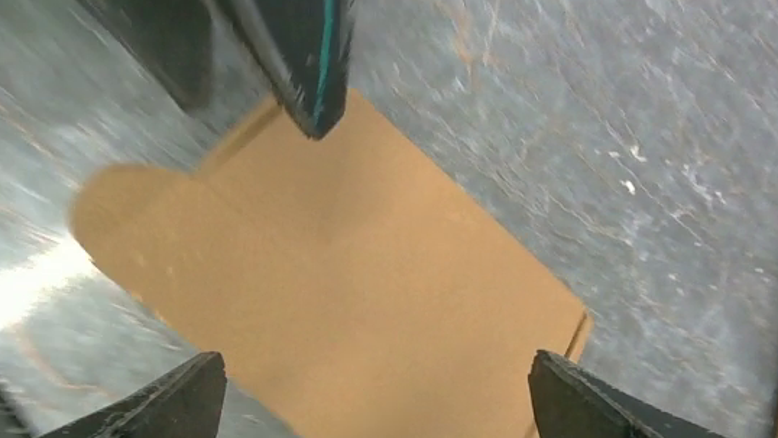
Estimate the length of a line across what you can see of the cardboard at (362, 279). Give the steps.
Real size: about 15.8 cm
Opposite edges: (261, 400), (448, 178)
Apparent size = sqrt((448 - 261)^2 + (400 - 178)^2) = 290 px
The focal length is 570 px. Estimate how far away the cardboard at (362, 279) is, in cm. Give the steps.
Depth = focal length * real size / apparent size = 570 * 15.8 / 290 = 31.1 cm
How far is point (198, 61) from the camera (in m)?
0.210
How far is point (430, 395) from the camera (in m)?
0.300
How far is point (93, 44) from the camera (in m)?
0.273
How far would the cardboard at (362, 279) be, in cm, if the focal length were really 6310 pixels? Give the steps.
Depth = focal length * real size / apparent size = 6310 * 15.8 / 290 = 343.8 cm
